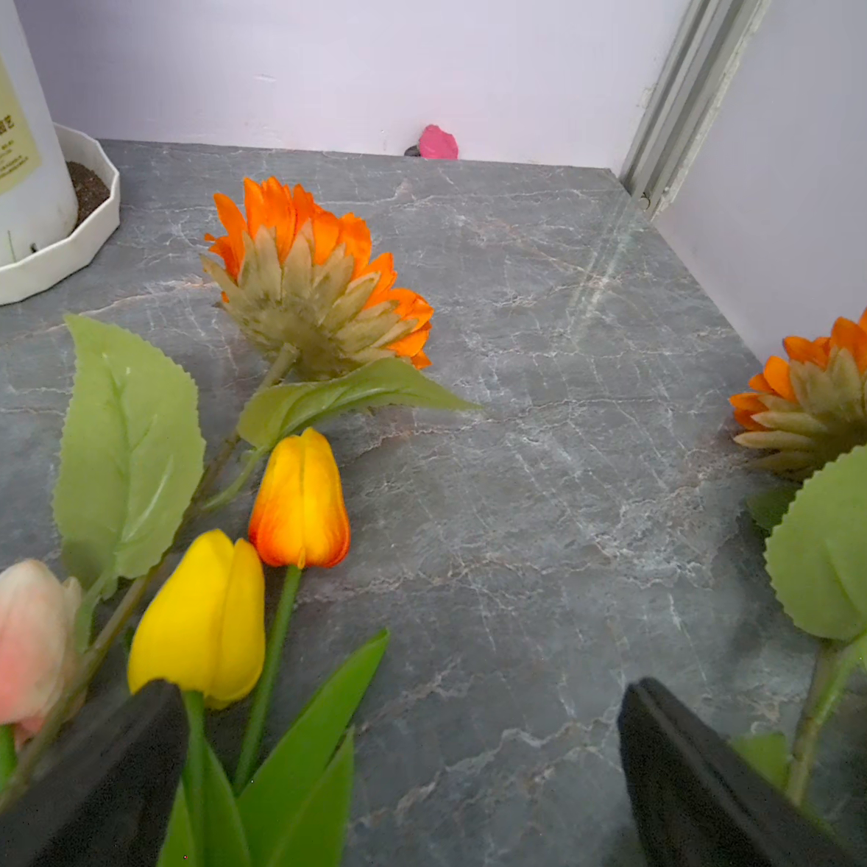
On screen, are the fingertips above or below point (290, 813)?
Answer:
In the photo, the fingertips are above point (290, 813).
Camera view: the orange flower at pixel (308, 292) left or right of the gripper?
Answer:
I'd say left.
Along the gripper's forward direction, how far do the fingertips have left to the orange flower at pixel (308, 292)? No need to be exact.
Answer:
About 5 in.
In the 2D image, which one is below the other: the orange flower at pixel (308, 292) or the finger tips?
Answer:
The finger tips appear below the orange flower at pixel (308, 292) in the 2D image.
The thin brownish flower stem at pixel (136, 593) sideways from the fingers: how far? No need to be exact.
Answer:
3 in left, more or less.
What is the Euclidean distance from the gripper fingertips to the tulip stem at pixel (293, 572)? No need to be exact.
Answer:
The fingertips are 3 in from the tulip stem at pixel (293, 572).
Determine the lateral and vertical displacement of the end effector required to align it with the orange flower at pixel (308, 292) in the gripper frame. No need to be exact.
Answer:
To center the orange flower at pixel (308, 292) on the tool axis, the gripper moves 1 in left and 2 in up.
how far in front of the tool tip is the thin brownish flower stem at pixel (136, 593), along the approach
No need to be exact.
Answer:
2 in more.
